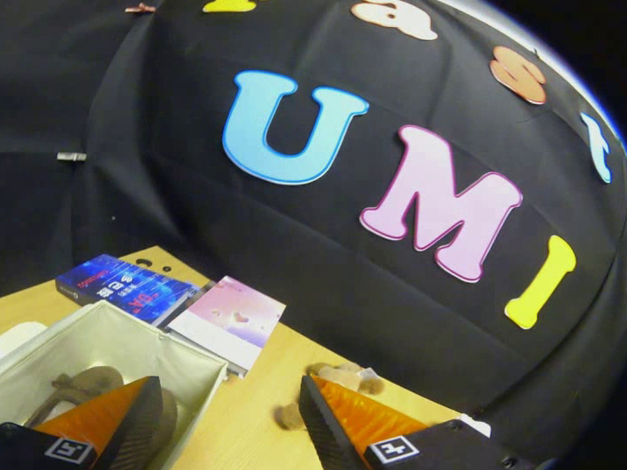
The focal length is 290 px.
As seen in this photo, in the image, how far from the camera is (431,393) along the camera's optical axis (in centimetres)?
70.1

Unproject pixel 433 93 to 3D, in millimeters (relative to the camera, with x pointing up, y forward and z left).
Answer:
(402, 586, -326)

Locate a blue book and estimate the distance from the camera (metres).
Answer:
[124,285], 0.492 metres

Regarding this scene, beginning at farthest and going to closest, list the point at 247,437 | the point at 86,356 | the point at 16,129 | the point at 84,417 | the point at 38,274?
the point at 38,274
the point at 16,129
the point at 247,437
the point at 86,356
the point at 84,417

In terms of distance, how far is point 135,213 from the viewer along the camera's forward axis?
856 millimetres

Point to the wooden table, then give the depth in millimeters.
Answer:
[247, 458], 295 millimeters

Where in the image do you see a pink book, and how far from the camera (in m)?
(233, 319), 0.493 m

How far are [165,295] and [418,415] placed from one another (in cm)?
66.5

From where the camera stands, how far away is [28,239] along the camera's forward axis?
598 mm

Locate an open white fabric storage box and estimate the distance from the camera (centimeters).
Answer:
(186, 353), 29.4 centimeters

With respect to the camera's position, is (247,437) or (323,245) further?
(323,245)

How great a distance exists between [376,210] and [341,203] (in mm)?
86

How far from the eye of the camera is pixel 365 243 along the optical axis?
68.9cm

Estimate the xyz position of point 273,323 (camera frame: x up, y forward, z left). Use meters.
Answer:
(-0.199, 0.533, 0.074)

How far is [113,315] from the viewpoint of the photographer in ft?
0.953

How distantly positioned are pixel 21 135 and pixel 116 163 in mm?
384

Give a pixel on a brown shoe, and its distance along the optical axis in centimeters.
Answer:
[88, 381], 23.3 centimeters

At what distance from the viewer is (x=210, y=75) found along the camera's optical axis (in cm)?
69.2

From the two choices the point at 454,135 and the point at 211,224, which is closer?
the point at 454,135

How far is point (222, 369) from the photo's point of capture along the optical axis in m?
0.277

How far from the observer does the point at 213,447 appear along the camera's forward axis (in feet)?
0.951

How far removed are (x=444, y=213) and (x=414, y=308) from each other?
277 mm
